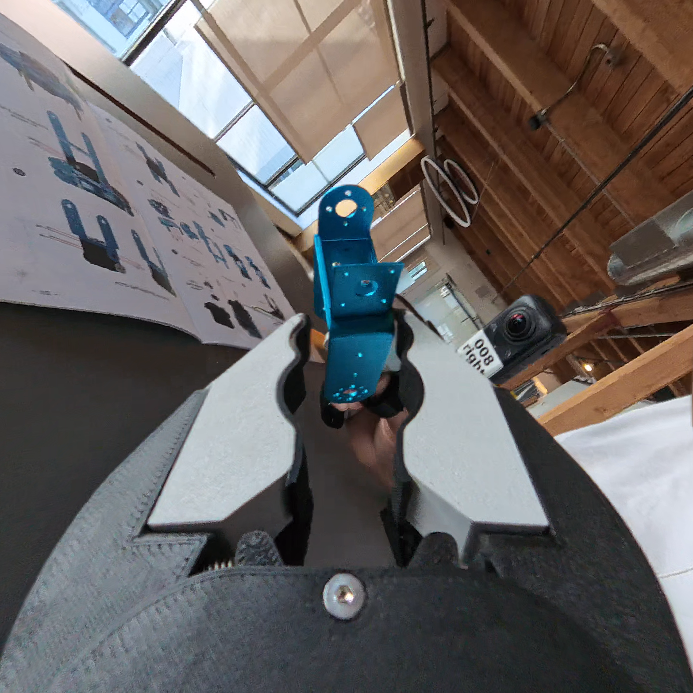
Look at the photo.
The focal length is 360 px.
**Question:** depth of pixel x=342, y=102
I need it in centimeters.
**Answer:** 467.0

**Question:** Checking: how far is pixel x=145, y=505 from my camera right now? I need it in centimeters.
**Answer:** 6.7

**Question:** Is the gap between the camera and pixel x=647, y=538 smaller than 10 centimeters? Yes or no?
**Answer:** no

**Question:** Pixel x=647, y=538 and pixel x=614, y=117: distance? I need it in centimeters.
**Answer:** 409.3

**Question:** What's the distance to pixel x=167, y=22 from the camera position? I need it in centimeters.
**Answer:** 310.2

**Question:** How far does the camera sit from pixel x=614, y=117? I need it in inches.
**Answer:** 118.9

